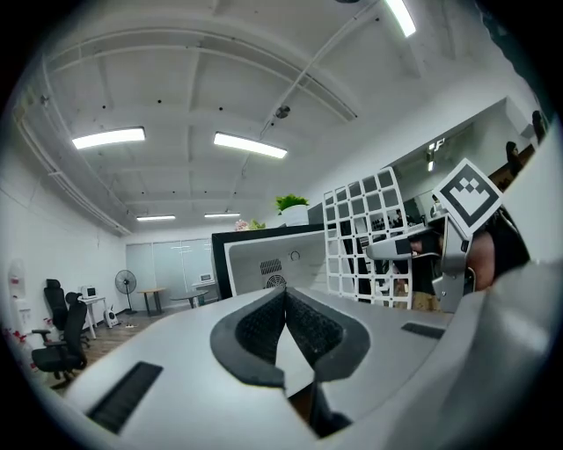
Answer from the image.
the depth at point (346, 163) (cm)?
Depth: 252.2 centimeters.
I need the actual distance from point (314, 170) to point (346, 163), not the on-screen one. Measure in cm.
Roughly 88.1 centimeters.
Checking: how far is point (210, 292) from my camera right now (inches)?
It's about 151.5 inches away.
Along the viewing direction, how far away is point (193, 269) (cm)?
Point (193, 269) sits about 401.1 centimeters away.
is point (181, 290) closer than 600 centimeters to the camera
yes
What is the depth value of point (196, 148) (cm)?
Estimated at 236.1 centimeters.
